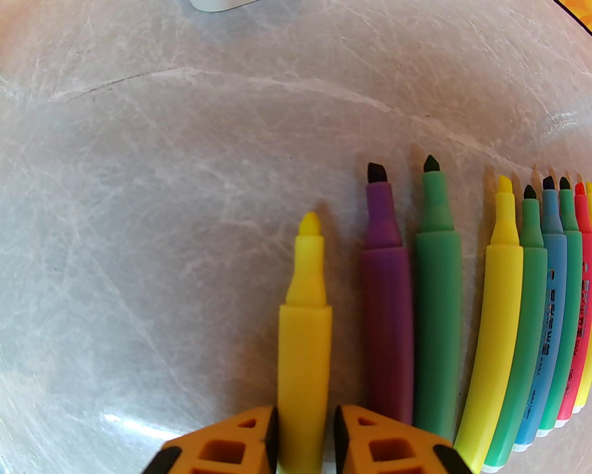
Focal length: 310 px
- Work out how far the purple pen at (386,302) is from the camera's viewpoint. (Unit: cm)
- Approximately 8.4 centimetres.
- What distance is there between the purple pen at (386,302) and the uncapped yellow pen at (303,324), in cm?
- Approximately 2.4 centimetres.
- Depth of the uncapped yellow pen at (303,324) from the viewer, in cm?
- Approximately 8.1 centimetres.
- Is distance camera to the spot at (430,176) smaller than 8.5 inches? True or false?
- True.
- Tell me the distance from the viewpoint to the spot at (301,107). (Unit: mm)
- Approximately 95 millimetres.
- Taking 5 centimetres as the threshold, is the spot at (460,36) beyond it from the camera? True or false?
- True.
